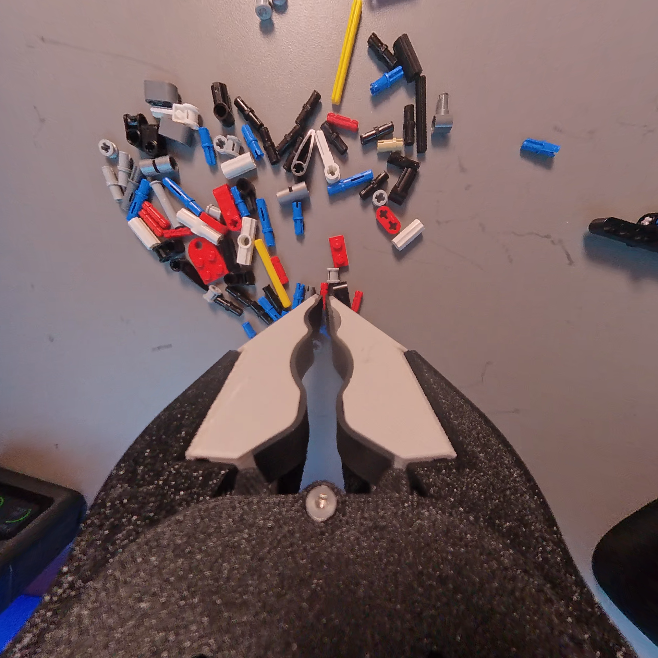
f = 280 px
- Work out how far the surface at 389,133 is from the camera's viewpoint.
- approximately 13.5 cm
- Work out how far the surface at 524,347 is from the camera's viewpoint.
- approximately 16.0 cm
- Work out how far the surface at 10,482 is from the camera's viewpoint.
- approximately 18.8 cm
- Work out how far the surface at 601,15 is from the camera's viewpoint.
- approximately 12.1 cm
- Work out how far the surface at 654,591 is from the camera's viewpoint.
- approximately 17.4 cm
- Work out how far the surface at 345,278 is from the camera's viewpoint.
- approximately 15.6 cm
